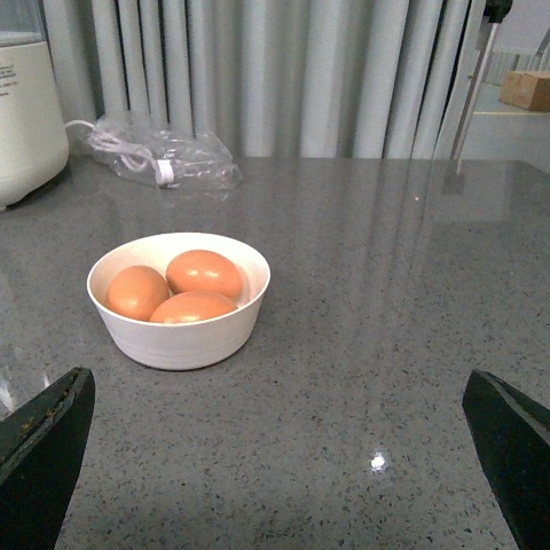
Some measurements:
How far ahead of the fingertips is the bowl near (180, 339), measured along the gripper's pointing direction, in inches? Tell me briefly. 5.2 inches or so.
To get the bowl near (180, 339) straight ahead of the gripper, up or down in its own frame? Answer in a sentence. It's down in the gripper's frame.
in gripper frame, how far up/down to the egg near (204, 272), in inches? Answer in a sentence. It's 3.3 inches down in the gripper's frame.
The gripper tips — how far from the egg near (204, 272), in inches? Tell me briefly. roughly 8.8 inches
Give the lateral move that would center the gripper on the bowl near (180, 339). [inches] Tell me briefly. 1.5 inches left.
